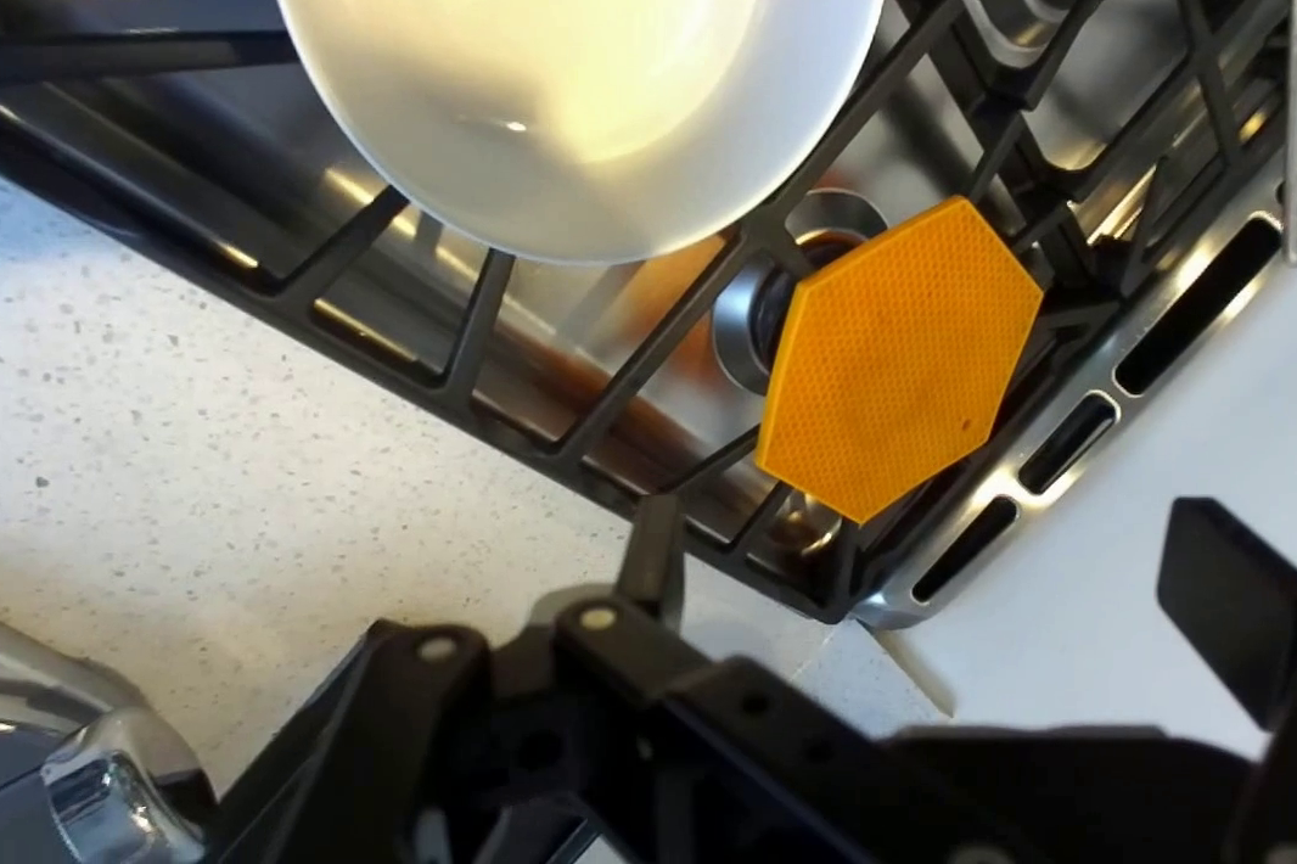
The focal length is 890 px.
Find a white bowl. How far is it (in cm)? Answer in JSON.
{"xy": [583, 117], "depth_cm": 31.4}
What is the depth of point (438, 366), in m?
0.356
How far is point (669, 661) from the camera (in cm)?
10.3
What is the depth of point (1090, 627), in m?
0.581
